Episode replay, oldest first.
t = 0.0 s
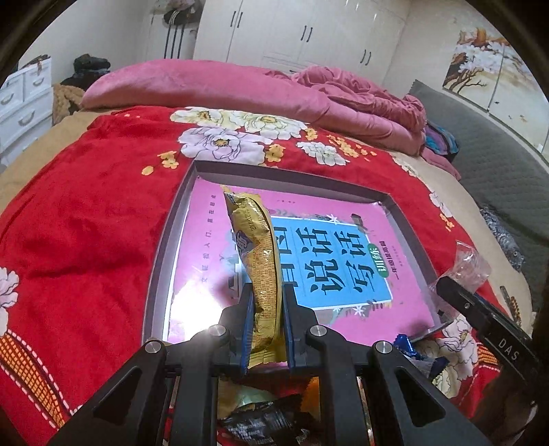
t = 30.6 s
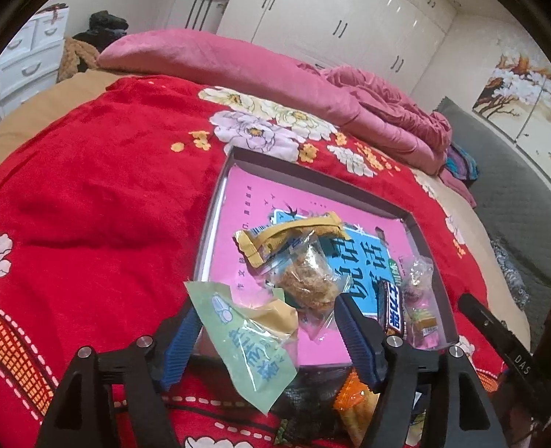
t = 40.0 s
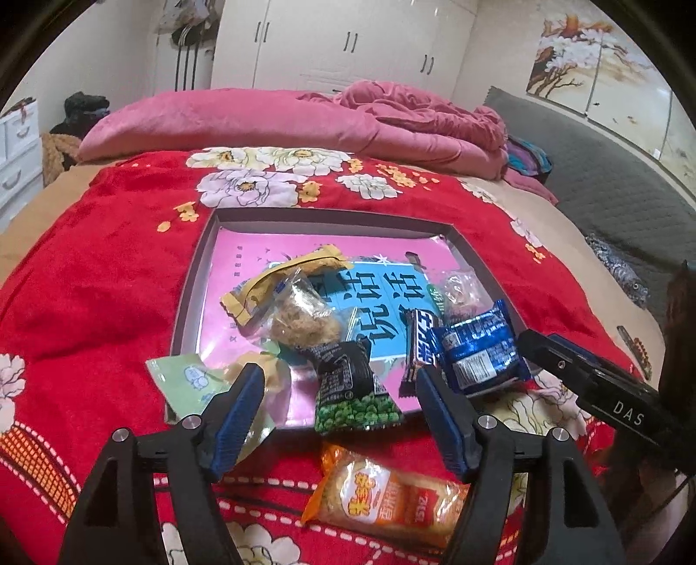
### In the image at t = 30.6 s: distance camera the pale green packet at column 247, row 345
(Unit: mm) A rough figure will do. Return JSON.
{"estimate_mm": 105}

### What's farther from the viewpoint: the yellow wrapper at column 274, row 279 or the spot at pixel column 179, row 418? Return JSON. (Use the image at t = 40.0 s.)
{"estimate": "yellow wrapper at column 274, row 279"}

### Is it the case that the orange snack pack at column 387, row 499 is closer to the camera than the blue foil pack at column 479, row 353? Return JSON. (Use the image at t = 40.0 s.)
{"estimate": true}

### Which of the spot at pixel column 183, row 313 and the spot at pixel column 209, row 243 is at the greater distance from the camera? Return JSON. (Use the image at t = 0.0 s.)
{"estimate": "spot at pixel column 209, row 243"}

